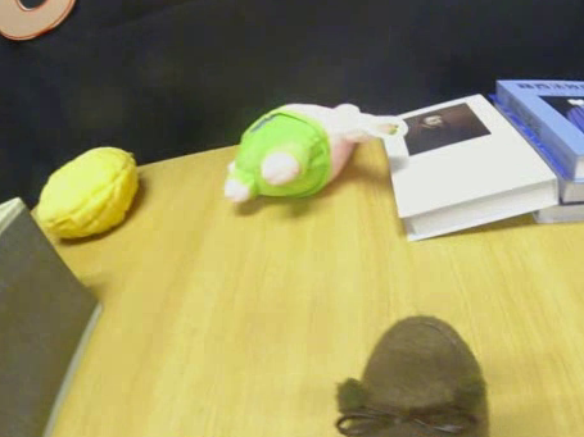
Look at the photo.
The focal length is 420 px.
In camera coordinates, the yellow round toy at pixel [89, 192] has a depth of five hundred forty-four millimetres.
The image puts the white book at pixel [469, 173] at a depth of four hundred two millimetres.
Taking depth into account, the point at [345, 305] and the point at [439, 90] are five hundred eleven millimetres apart.
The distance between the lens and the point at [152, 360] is three hundred fifty-eight millimetres.
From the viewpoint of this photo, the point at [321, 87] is seven hundred ten millimetres away.
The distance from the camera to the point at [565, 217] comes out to three hundred seventy-seven millimetres.
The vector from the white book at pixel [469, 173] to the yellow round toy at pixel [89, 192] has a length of four hundred eighty-three millimetres.
